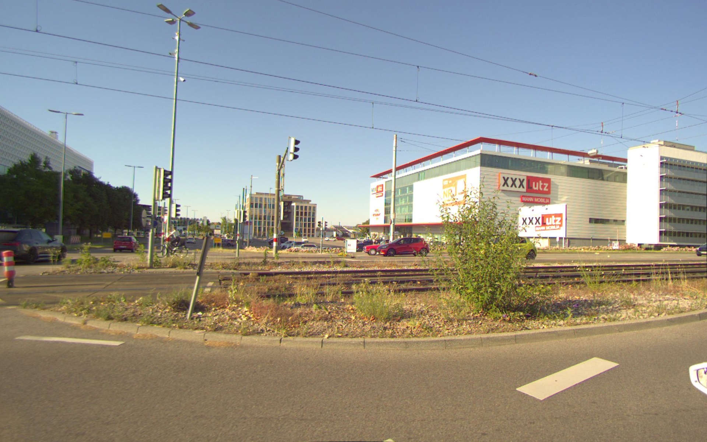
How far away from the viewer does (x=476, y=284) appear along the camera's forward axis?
5.51 metres

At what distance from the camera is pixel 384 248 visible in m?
27.1

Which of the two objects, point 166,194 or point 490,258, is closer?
point 490,258

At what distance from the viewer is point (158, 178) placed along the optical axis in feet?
42.5

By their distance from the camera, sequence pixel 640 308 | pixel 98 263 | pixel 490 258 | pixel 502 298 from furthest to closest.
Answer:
pixel 98 263
pixel 640 308
pixel 502 298
pixel 490 258

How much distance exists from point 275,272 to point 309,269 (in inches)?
48.1

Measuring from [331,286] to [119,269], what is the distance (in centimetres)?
783

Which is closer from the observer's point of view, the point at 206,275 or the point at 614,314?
the point at 614,314

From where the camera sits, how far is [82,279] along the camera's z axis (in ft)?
31.5

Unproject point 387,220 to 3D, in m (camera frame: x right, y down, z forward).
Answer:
(3.30, -0.28, 38.18)

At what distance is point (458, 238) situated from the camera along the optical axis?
5.77 metres

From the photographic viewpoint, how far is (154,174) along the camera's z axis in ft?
43.1

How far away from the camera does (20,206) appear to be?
6141 centimetres

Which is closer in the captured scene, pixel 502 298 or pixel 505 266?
pixel 505 266

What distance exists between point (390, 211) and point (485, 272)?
1279 inches

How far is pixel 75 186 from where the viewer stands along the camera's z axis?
7345cm

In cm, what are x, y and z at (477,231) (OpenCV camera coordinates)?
(180, 11, 537)

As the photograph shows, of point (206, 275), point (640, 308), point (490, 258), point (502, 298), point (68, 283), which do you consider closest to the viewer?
point (490, 258)

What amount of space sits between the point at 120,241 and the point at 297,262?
25669mm

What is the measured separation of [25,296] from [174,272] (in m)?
4.25

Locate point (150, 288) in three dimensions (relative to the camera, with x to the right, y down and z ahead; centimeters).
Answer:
(-482, 145, 848)

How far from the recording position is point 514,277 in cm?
555

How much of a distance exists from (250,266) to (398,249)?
14.9m
